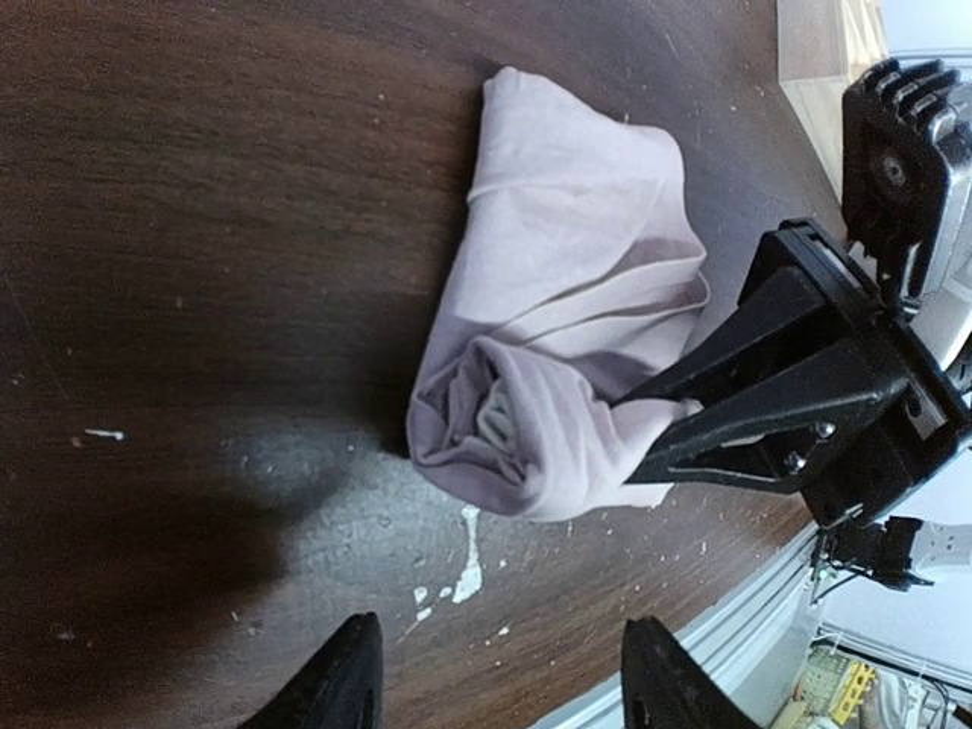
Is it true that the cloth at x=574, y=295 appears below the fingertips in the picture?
no
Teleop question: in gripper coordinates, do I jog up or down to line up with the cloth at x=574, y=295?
up
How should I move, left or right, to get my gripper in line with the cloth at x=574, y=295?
right
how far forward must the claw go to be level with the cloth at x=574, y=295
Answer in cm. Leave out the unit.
7.3
